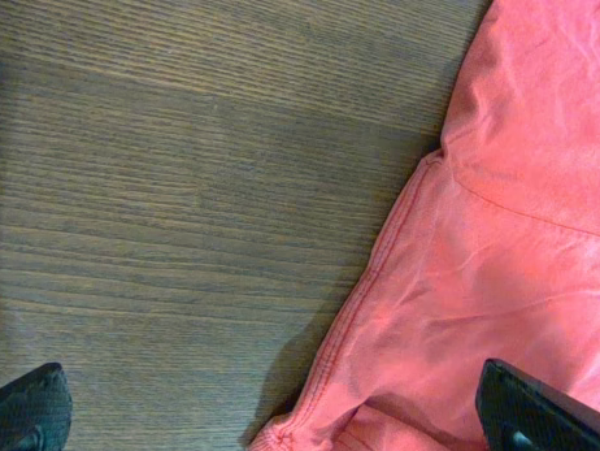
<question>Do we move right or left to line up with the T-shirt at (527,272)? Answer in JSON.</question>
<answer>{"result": "right"}</answer>
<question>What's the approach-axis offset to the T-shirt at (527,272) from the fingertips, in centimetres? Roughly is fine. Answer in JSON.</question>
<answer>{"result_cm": 14}</answer>
